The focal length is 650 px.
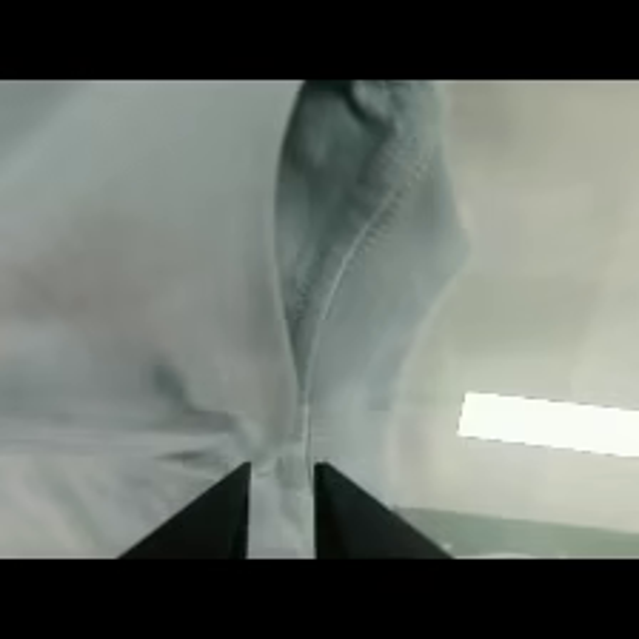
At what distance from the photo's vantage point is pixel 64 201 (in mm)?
181

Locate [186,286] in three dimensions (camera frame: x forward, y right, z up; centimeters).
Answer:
(19.1, -2.6, 2.0)

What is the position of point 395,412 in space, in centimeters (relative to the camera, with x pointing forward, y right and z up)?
(20.1, 3.6, -1.8)

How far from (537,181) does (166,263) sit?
3.92 inches

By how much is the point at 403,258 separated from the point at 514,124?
1.63 inches

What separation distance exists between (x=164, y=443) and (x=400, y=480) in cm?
8.1

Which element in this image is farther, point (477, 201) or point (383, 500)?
point (383, 500)

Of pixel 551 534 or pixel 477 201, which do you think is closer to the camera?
pixel 477 201

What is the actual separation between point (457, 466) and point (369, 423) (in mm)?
32

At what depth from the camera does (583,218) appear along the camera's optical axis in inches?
6.15

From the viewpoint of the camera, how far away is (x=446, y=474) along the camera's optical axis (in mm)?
212

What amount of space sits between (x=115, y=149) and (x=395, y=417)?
11.2cm

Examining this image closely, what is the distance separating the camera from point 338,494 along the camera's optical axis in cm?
16.7

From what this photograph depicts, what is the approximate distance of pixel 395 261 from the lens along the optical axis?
173 millimetres

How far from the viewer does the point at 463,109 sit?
0.15m

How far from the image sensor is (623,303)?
16.8 centimetres

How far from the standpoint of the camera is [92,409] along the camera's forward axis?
22.5 cm

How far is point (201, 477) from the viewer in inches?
9.09

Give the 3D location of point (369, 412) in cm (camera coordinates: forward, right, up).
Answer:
(20.3, 2.9, -1.8)

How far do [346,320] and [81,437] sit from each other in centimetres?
10.7
